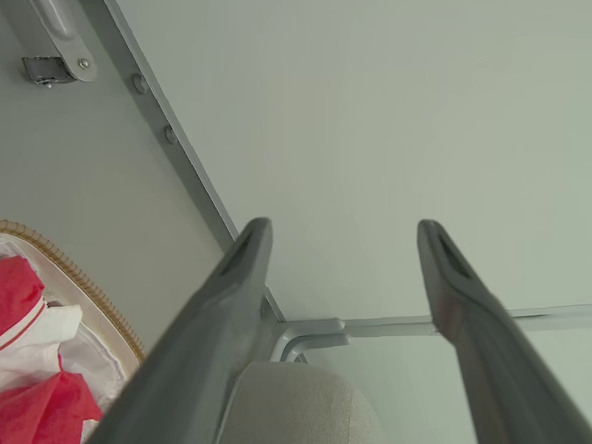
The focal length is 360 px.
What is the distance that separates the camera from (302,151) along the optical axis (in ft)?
2.159

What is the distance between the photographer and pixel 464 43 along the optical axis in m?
0.481

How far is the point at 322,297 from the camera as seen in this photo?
90.3 cm

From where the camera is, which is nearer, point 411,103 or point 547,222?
point 411,103

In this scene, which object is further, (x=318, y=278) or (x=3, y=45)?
(x=318, y=278)

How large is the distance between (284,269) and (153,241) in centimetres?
30.4

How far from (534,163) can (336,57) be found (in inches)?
14.90

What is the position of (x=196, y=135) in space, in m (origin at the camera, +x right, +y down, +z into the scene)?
(-0.183, -0.163, 0.688)

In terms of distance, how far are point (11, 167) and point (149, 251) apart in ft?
0.841

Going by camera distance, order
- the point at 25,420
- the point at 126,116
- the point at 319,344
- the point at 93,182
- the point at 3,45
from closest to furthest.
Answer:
the point at 25,420 < the point at 3,45 < the point at 93,182 < the point at 126,116 < the point at 319,344

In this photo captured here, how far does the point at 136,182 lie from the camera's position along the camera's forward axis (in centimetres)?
67.7

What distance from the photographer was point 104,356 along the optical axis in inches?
17.88

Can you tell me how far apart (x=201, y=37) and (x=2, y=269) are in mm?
424

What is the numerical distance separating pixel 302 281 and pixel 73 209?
0.501 metres

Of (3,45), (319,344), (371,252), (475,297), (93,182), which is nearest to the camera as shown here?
(475,297)

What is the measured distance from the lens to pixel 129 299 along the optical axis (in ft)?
2.077

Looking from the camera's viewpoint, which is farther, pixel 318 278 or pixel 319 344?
pixel 319 344

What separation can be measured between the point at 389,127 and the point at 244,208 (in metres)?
0.348

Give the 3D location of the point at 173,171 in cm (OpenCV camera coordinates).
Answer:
(-25.3, -10.6, 77.2)

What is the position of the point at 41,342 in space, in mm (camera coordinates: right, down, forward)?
(-247, 117, 370)

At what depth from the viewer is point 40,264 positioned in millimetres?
375

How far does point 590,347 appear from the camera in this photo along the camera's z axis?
78.9 cm

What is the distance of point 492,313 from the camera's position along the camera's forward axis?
0.071 metres
